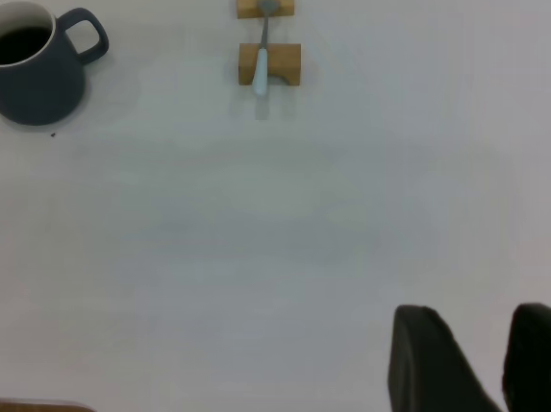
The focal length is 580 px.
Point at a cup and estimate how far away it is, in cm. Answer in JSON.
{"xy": [26, 76], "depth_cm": 51.4}
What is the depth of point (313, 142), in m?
0.554
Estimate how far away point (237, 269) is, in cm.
49.6
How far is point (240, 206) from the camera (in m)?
0.523
